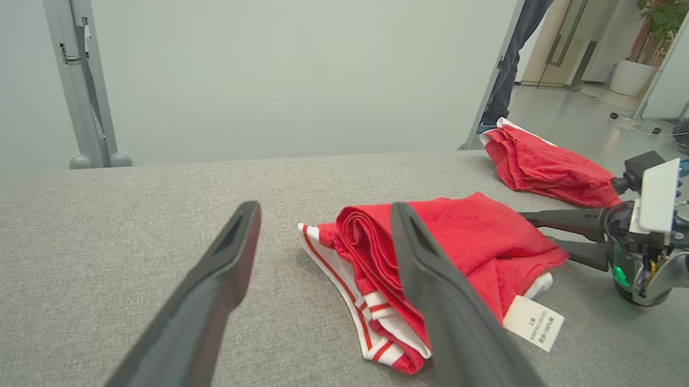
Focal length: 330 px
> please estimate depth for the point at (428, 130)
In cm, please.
approximately 92.8 centimeters
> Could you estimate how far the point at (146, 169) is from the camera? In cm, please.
approximately 35.6 centimeters
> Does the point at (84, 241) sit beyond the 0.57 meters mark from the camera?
no
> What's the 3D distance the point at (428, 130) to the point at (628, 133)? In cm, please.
approximately 267.5 centimeters
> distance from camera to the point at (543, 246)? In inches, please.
approximately 10.7 inches
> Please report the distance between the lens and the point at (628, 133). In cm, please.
approximately 266.2 centimeters
